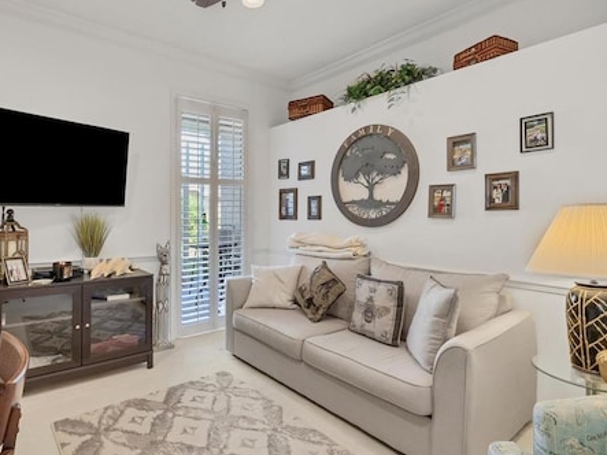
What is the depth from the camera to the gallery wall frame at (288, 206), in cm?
424.6
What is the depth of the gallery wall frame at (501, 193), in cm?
254.7
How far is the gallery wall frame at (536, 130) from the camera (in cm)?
239.1
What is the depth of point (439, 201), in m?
2.889
